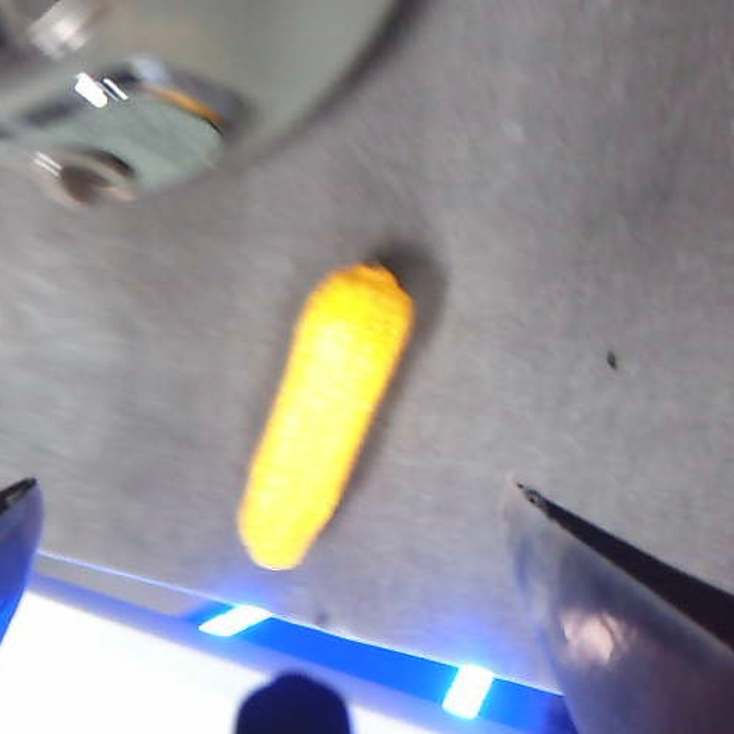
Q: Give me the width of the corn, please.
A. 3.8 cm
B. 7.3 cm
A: A
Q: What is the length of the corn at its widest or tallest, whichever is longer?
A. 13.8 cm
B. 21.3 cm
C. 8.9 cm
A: A
